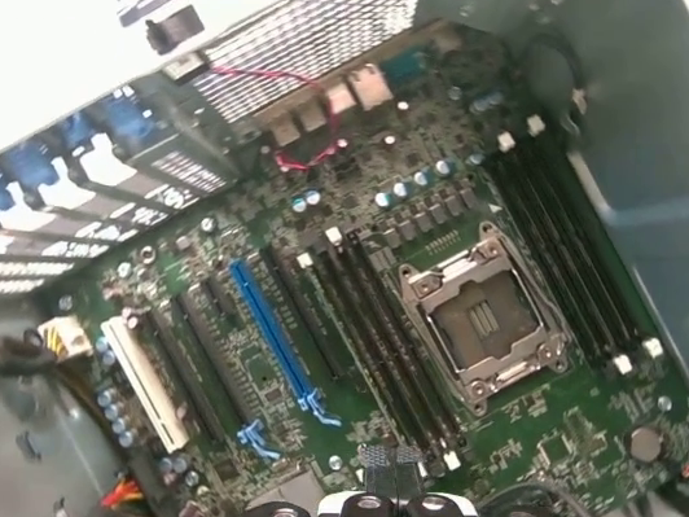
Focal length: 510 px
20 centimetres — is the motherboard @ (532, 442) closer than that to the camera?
No
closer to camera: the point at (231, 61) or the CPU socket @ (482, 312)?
The point at (231, 61)
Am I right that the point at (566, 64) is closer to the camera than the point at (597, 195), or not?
Yes
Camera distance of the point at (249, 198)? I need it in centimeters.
32.1 centimetres
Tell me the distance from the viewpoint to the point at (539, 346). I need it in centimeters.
30.5 centimetres
